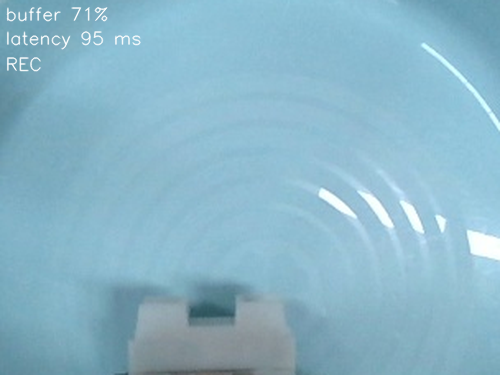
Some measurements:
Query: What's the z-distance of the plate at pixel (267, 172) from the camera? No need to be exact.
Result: The depth is 16 centimetres.
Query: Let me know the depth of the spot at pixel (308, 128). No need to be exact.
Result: The depth is 16 centimetres.
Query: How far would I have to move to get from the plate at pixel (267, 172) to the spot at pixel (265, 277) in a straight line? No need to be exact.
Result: Close to 3 centimetres.
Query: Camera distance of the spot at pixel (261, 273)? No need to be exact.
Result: Roughly 16 centimetres.
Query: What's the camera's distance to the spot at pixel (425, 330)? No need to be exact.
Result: Close to 17 centimetres.
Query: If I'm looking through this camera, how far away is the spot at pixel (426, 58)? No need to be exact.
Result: I'd say 16 centimetres.
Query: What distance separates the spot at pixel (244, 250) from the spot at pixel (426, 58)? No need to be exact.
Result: Estimated: 7 centimetres.
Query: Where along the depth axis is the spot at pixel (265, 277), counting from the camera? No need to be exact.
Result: About 16 centimetres.
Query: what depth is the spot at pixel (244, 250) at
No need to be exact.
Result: 16 centimetres from the camera.
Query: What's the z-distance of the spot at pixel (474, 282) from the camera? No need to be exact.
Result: 17 centimetres from the camera.
